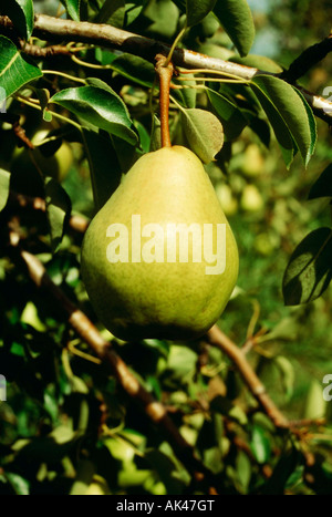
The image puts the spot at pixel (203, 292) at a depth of 0.369 m.
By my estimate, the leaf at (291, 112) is 0.381 m from the camera.
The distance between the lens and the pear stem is 0.377 m.
